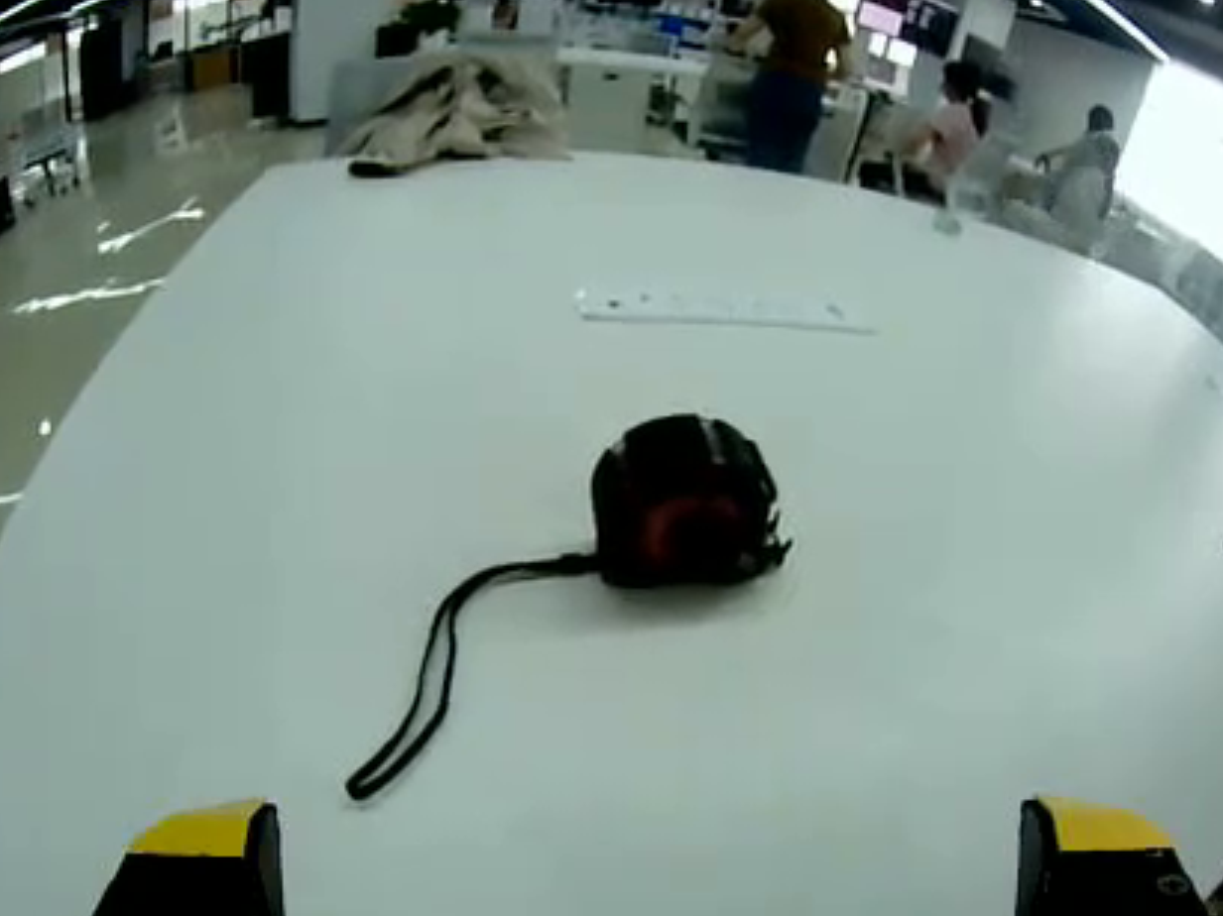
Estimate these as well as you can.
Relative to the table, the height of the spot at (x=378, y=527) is 0mm.
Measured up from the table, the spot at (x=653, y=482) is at 72mm.
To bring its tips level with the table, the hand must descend 137mm.
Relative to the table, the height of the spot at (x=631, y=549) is 32mm.
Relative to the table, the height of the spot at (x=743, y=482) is 74mm.
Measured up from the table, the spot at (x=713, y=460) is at 83mm.
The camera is 257mm above the table.
